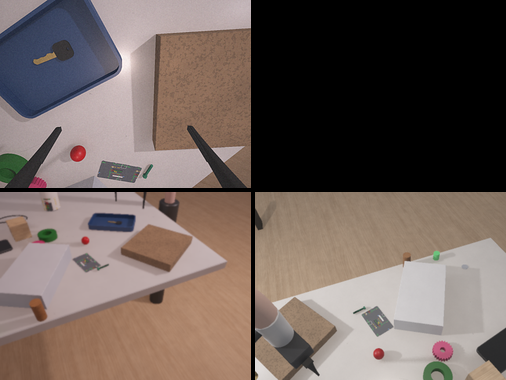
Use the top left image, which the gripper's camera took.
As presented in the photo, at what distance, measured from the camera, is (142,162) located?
303 mm

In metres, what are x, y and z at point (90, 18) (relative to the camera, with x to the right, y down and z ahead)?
(-0.043, -0.093, 0.179)

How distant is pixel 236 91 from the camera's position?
20.0 centimetres

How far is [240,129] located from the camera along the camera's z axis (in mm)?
231

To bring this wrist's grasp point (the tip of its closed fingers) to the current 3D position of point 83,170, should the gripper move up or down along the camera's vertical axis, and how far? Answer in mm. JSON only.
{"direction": "down", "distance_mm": 134}

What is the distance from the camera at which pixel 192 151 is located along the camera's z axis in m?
0.291

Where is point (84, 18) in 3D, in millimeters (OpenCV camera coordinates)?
(-49, -93, 179)

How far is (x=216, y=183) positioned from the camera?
1.364 metres

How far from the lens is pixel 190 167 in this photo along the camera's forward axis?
312 millimetres

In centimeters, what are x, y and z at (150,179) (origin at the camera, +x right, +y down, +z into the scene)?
(5.5, 19.1, 33.0)

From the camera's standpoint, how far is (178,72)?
18.7cm

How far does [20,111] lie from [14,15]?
13.2 cm

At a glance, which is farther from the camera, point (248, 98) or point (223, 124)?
point (223, 124)

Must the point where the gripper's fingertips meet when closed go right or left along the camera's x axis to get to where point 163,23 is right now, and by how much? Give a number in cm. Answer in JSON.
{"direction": "right", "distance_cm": 4.9}

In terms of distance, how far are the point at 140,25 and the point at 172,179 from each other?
0.327m

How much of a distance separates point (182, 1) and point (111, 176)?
34.0cm

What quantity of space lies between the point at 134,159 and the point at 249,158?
4.659ft

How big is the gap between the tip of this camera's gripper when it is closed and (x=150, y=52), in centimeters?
12.1

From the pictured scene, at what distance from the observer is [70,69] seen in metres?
0.209

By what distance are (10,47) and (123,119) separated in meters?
0.191

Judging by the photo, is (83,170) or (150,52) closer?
(150,52)

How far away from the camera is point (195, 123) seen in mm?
225

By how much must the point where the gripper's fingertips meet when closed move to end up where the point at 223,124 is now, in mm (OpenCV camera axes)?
(151, 18, 103)

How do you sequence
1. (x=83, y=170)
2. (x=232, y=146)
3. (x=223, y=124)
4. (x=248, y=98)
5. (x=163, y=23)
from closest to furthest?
(x=163, y=23) → (x=248, y=98) → (x=223, y=124) → (x=232, y=146) → (x=83, y=170)

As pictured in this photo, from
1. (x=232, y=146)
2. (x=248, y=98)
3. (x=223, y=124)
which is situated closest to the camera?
(x=248, y=98)

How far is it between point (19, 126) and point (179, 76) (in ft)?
0.897

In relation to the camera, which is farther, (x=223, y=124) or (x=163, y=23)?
(x=223, y=124)
